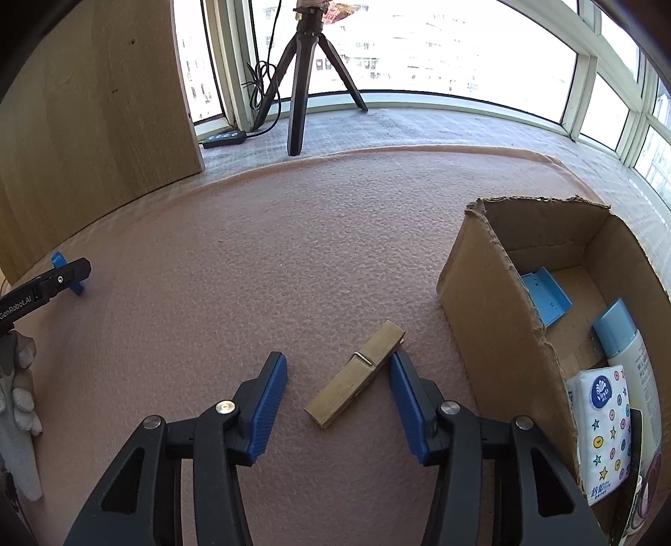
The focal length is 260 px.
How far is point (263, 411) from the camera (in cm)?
8.2
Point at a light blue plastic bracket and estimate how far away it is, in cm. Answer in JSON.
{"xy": [547, 300], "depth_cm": 12.2}
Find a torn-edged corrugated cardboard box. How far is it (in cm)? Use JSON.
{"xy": [487, 303], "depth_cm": 9.1}
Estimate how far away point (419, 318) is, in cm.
13.8
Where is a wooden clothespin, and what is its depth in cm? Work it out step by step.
Position in the image: (357, 374)
Edge pixels: (346, 364), (368, 384)
Size in the image = sqrt((368 - 346)^2 + (384 - 364)^2) = 30 px
Physical size: about 1.4 cm
Depth = focal length * physical size / size in the image = 260 * 1.4 / 30 = 12.1 cm
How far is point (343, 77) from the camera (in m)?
0.277
